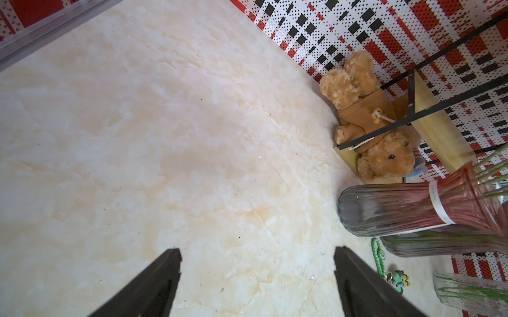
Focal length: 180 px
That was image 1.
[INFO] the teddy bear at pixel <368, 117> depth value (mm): 433
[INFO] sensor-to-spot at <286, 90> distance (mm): 441
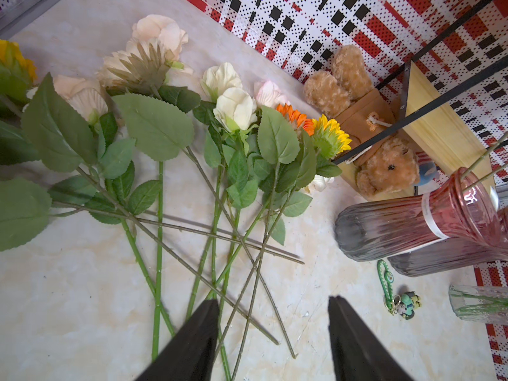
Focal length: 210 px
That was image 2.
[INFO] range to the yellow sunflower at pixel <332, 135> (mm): 373
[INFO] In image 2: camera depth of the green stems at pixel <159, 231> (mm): 284
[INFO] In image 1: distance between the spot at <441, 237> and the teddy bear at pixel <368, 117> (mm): 274
